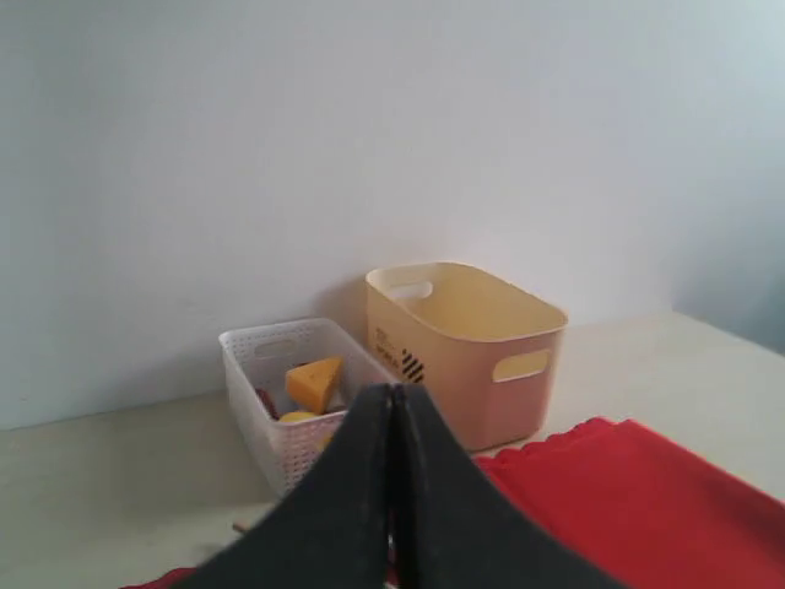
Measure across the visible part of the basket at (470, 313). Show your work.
Actual span ≈ 22.9 cm
Edges: (368, 335), (552, 376)
Span in the image = √((552 − 368)² + (376 − 335)²) = 189 px
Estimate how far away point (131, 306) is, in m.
0.67
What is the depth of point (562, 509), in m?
0.58
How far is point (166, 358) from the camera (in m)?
0.71
